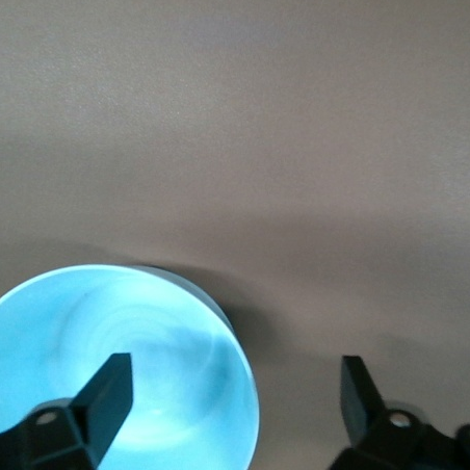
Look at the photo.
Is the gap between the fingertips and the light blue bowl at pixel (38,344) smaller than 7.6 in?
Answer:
Yes.
